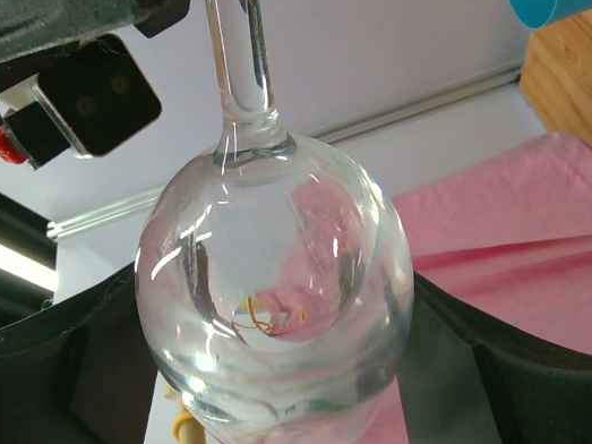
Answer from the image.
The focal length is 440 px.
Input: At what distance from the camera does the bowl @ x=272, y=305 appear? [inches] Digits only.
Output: 3.4
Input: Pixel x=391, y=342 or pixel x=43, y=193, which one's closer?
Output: pixel x=391, y=342
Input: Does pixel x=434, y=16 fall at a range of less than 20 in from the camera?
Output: nope
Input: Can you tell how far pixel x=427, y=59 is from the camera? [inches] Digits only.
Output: 28.5
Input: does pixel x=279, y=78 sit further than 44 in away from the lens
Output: nope
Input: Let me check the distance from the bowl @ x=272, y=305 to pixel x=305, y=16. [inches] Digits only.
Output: 24.0
